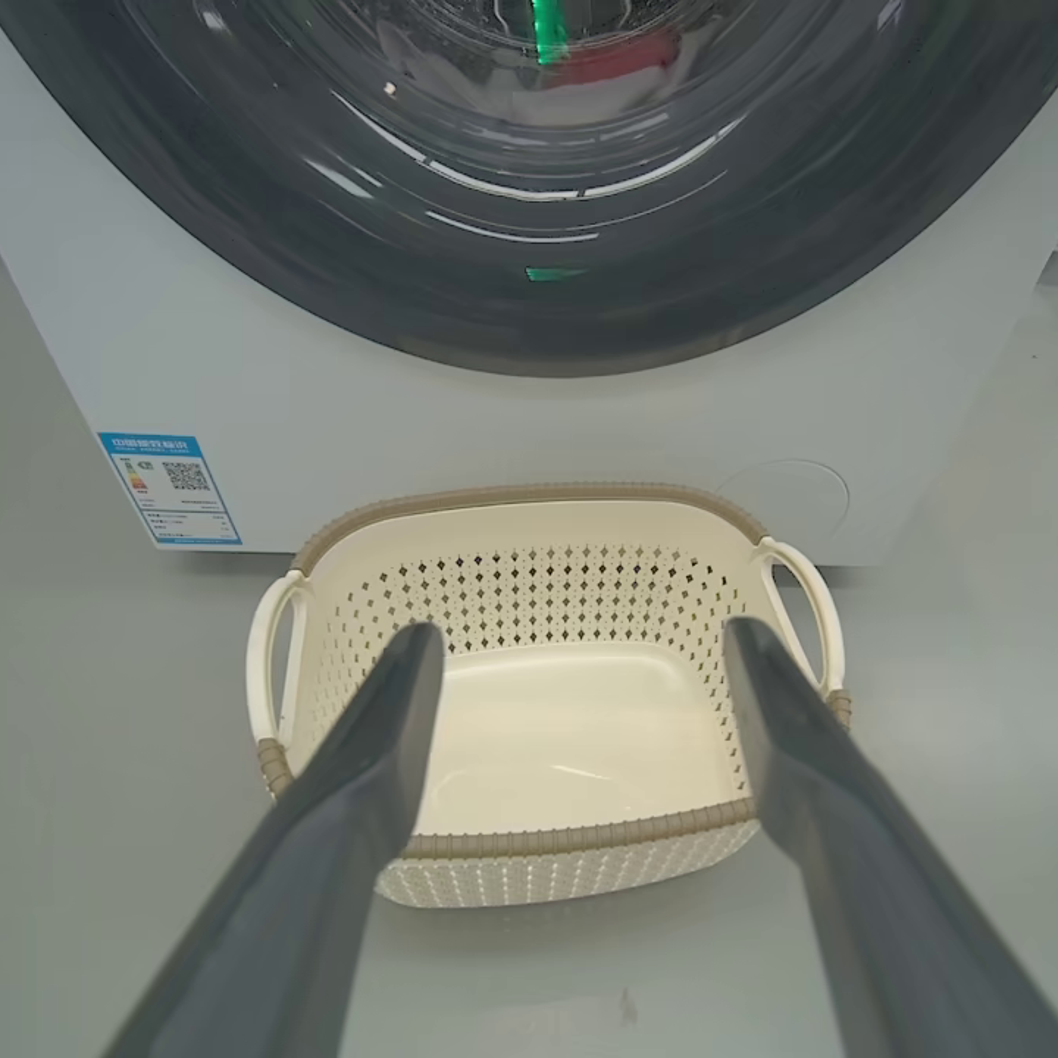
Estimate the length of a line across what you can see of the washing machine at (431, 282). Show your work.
Real size ≈ 55.8 cm
Edge pixels: (16, 282), (1033, 282)
Size in the image = 1033 - 16 = 1017 px
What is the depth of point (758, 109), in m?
0.34
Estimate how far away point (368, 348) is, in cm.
41.4
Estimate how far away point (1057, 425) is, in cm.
82.7
